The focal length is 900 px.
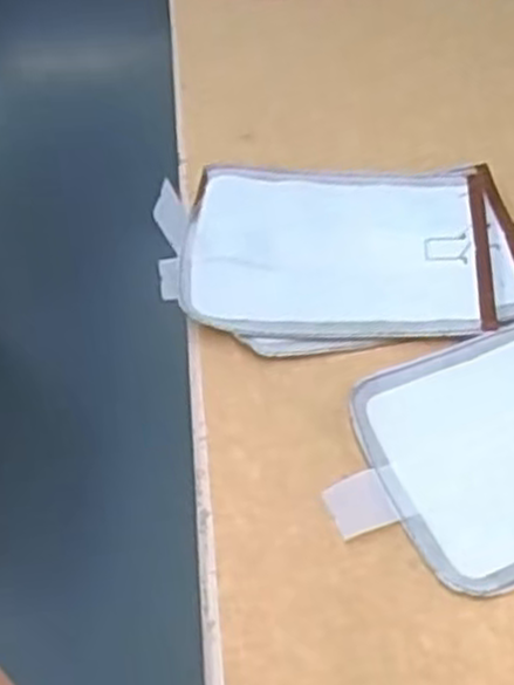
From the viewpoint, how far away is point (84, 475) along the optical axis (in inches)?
70.92

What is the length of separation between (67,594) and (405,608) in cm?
143.4

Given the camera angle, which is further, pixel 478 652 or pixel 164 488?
pixel 164 488

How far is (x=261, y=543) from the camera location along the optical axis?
437 mm

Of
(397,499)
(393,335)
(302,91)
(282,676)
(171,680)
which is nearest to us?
(282,676)

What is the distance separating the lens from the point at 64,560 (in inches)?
69.17

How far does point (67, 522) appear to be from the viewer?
1.772m

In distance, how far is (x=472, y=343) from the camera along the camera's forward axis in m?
0.499

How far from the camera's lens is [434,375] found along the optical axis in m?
0.489

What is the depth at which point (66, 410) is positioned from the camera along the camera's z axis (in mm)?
1851

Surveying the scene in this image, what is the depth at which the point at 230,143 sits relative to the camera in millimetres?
619

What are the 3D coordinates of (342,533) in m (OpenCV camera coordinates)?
(0.042, 0.094, 0.438)

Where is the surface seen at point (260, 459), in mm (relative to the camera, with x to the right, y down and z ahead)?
(2, 61, 465)

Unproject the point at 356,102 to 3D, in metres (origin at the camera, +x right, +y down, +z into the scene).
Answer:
(0.068, -0.163, 0.614)

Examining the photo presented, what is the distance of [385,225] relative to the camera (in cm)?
55.0

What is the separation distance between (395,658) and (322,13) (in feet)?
1.590

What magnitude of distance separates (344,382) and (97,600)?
1368mm

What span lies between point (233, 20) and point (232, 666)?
0.501 m

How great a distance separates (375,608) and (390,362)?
0.141m

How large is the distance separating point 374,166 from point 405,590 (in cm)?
29.5

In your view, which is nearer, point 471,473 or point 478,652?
point 478,652

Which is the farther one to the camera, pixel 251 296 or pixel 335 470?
pixel 251 296

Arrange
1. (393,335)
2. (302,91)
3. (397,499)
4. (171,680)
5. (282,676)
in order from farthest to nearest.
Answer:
(171,680), (302,91), (393,335), (397,499), (282,676)
